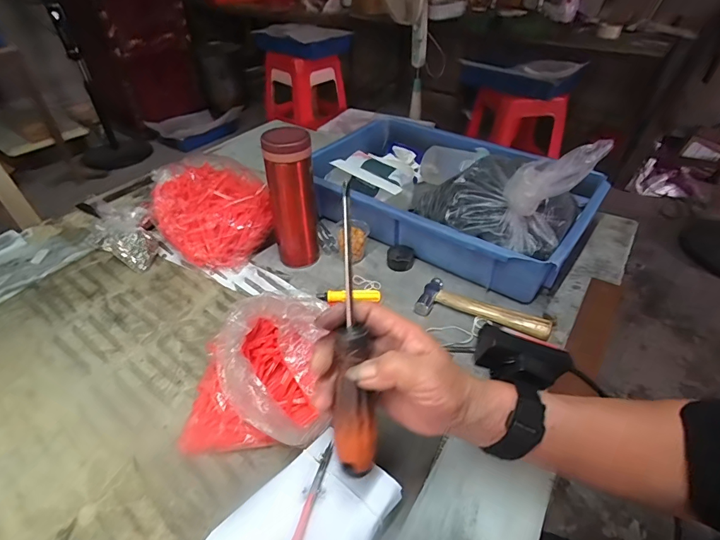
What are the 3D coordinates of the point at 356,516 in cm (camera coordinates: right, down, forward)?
(-0.3, 18.4, 30.7)

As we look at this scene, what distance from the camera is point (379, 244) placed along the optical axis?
64.4 cm

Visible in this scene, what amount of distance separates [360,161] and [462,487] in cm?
49.7

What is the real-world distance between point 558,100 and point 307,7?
1.628 m

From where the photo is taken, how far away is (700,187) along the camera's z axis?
77.50 inches

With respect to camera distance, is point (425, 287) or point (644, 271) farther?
point (644, 271)

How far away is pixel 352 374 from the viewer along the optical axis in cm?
27.3

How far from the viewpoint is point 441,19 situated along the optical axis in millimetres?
2144

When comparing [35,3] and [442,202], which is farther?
[35,3]

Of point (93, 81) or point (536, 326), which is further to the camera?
point (93, 81)

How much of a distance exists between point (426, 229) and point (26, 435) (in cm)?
49.3

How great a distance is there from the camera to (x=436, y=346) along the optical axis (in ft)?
0.934

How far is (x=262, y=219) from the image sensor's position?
58.4 cm

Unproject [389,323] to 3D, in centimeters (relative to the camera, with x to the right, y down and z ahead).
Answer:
(2.1, 3.8, 28.9)

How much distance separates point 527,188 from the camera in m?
0.459

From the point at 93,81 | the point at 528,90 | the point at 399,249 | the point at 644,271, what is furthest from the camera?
the point at 93,81

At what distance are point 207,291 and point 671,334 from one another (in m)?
1.460

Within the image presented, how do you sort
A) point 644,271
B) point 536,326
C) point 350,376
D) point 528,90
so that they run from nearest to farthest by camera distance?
point 350,376 → point 536,326 → point 644,271 → point 528,90

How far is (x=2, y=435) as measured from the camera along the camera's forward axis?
1.331 ft

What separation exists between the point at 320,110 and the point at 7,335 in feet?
7.178

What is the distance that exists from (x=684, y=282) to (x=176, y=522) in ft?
5.909

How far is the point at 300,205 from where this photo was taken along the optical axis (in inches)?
21.36

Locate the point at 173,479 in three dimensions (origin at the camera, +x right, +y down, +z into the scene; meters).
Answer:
(-0.168, 0.189, 0.372)
